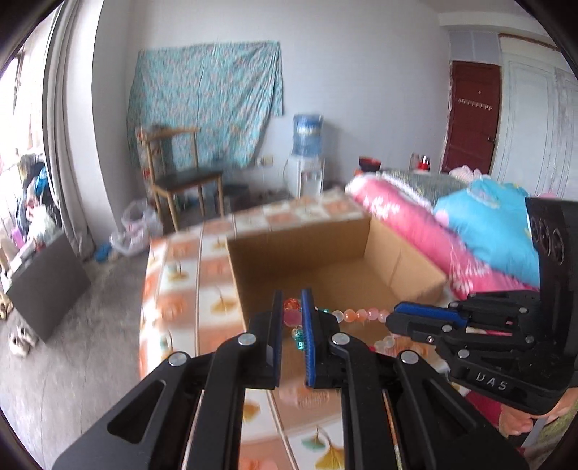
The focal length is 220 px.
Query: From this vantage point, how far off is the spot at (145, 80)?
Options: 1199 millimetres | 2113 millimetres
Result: 1199 millimetres
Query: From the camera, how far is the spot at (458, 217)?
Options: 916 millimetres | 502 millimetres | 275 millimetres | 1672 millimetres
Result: 502 millimetres
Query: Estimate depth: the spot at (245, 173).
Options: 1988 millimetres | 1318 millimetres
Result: 1988 millimetres
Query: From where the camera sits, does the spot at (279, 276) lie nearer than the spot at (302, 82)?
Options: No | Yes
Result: Yes
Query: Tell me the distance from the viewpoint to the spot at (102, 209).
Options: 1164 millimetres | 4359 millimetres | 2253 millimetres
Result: 1164 millimetres
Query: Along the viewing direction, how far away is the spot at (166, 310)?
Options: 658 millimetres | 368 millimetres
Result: 368 millimetres
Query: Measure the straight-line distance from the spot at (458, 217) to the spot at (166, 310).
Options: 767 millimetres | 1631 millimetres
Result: 767 millimetres
